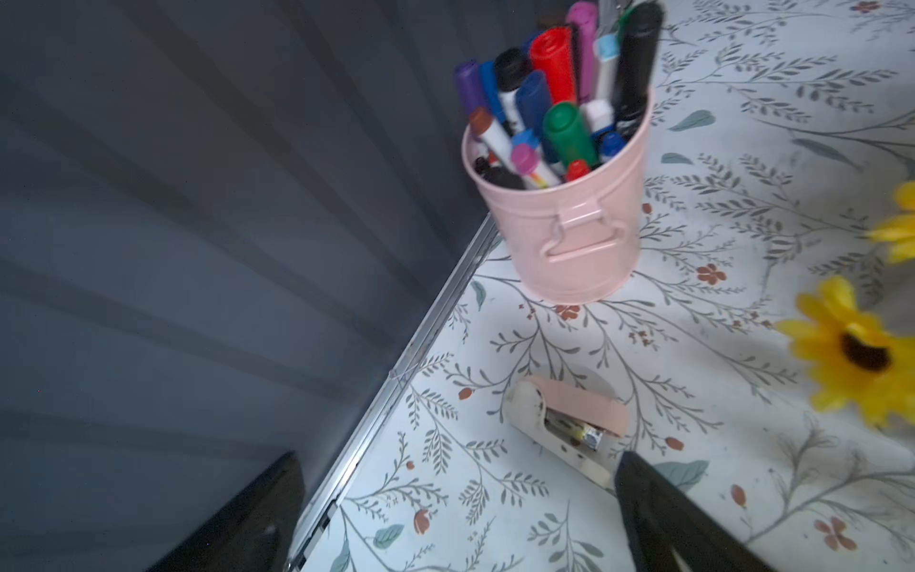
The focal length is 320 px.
**Would the gripper still be short of the pink cup at (567, 227) after advancing 40 millimetres in the direction it points?**
yes

**Please say if the pink cup at (567, 227) is on the left or right of the tool.**
right

**In the camera on the hand, the pink cup at (567, 227) is how much up or down from the gripper center line, in mm?**
up by 42

